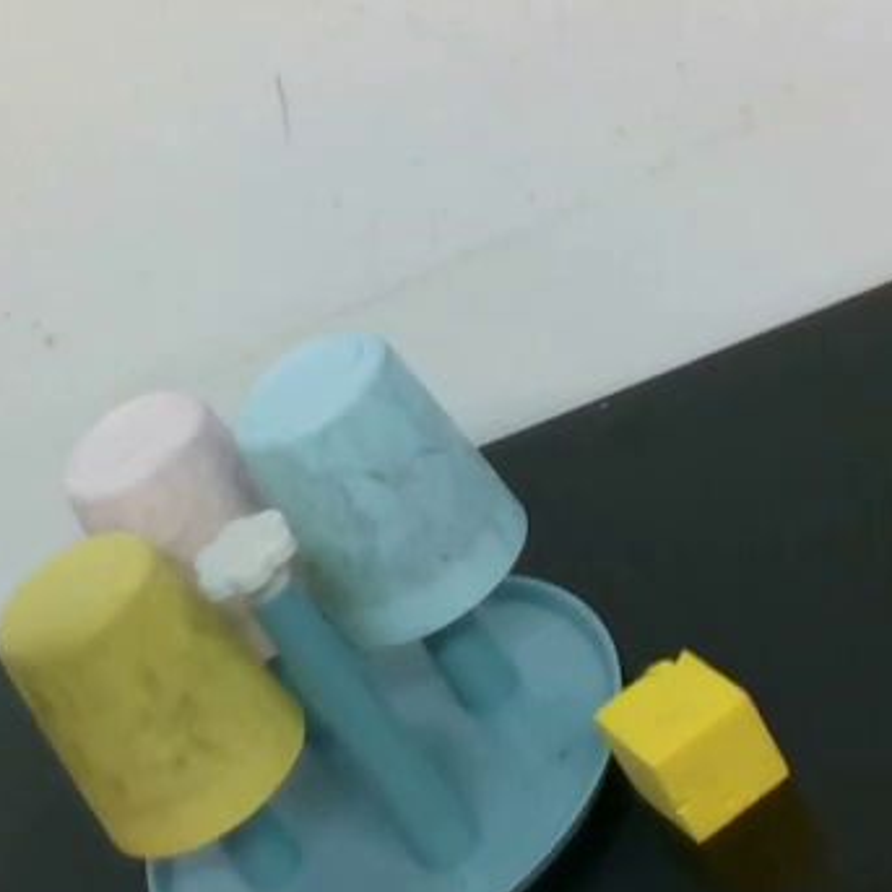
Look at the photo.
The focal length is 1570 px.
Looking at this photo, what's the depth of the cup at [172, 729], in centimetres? 39.1 centimetres
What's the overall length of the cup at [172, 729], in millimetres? 83 millimetres
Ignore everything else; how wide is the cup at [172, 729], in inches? 2.1 inches
